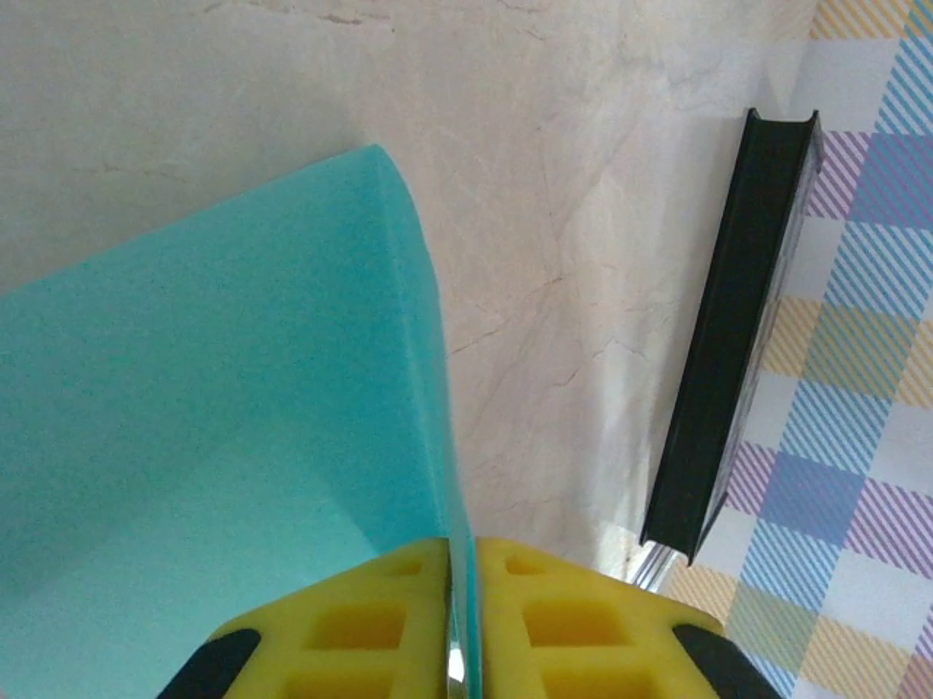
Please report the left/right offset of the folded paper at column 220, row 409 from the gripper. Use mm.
left: 41 millimeters
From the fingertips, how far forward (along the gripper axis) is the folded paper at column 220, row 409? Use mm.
14 millimeters
